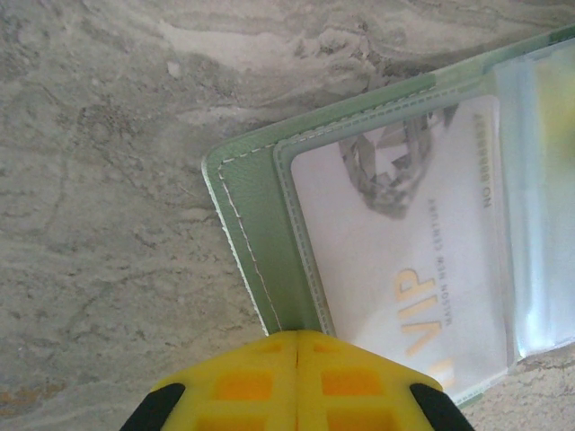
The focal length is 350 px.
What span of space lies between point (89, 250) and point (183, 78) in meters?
0.041

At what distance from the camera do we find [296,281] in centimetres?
8.3

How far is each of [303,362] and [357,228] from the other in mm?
32

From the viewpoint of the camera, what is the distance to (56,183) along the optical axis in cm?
6.9

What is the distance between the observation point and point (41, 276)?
0.235ft

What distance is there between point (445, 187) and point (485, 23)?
0.046 metres

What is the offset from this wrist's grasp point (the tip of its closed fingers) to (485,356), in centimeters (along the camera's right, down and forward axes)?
(5.8, 0.8, 1.4)

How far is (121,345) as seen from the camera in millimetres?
80

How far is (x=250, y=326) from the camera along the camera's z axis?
0.090 metres

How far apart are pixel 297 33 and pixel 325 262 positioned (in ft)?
0.170

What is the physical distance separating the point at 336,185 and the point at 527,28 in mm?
74

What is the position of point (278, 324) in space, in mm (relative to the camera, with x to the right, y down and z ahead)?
(-3, 27, 87)

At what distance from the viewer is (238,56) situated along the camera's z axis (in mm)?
74

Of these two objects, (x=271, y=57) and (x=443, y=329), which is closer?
(x=271, y=57)

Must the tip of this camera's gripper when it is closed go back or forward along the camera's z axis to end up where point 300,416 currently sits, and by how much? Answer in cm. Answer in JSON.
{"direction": "back", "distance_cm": 3.9}

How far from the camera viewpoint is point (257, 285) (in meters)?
0.083

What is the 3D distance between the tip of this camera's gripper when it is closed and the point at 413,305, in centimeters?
3.3

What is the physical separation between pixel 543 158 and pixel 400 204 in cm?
4.4

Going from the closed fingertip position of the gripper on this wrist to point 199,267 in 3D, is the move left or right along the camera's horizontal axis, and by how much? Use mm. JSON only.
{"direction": "left", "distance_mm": 23}

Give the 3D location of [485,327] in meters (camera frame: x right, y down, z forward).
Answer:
(0.057, 0.033, 0.104)

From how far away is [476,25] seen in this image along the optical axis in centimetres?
9.1

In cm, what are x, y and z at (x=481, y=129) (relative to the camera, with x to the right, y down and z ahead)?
(4.6, -2.1, 8.6)

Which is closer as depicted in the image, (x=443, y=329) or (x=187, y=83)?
(x=187, y=83)

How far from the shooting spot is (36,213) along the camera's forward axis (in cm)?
6.9

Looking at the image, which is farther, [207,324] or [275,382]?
[207,324]
